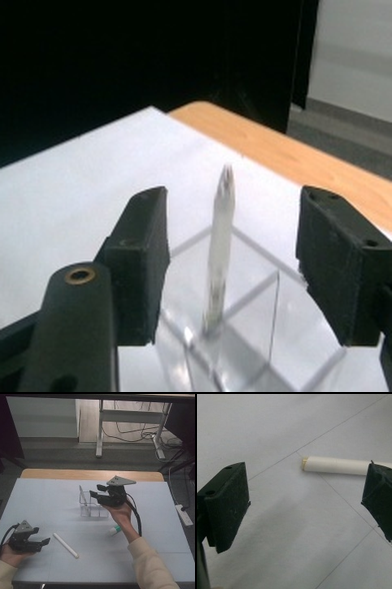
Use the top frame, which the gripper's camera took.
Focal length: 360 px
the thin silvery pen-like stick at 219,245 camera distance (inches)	8
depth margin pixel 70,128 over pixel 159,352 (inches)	32
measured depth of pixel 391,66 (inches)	58
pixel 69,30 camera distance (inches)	37
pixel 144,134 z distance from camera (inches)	19
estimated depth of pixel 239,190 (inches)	15
